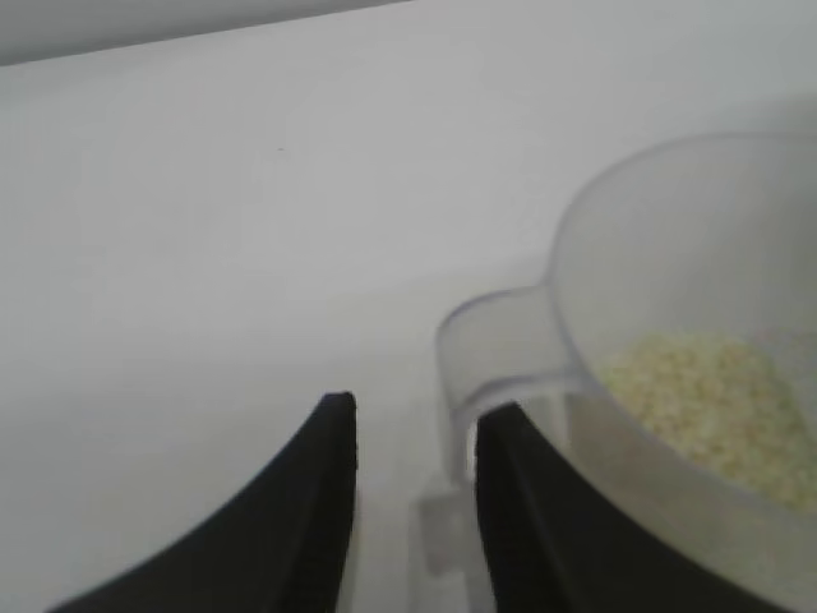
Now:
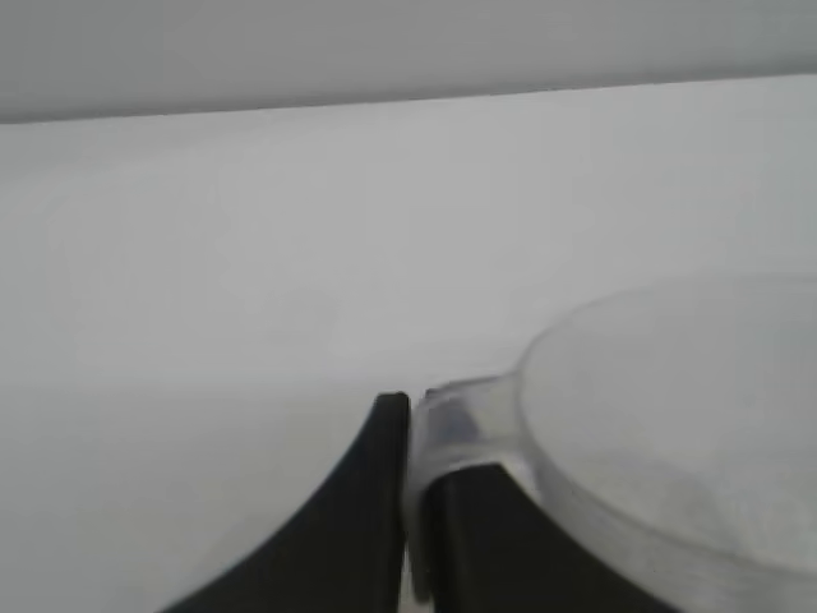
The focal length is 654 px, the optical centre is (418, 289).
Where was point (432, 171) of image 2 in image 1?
[299, 88]
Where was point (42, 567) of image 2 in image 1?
out of view
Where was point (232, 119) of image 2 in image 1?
[94, 58]
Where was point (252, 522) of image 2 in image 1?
[145, 405]
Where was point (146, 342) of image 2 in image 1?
[26, 271]
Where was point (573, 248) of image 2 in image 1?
[433, 142]
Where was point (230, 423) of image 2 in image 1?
[117, 328]
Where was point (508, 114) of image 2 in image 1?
[371, 29]
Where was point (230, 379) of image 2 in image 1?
[114, 292]
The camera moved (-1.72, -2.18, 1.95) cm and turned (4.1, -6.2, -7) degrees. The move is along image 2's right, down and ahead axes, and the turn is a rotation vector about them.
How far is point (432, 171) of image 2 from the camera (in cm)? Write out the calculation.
Same point in image 1: (299, 88)
Lens distortion: small
With the camera's turn undone = (299, 88) rotated by (-4.1, 6.2, 7) degrees = (394, 132)
Disparity in y = 132 − 171 = -39 px
Pixels from centre = 132 − 289 = -157 px
Depth = (focal length × move down − pixels from centre × move ahead) ÷ disparity = (654 × (-2.18) − (-157) × 1.95) ÷ (-39) = (-1425.72 − (-306.15)) ÷ (-39) = -1119.57 ÷ (-39) = 28.7 cm
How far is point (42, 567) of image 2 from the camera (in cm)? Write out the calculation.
Same point in image 1: out of view, so can't triangulate
Depth ≈ 15.8 cm
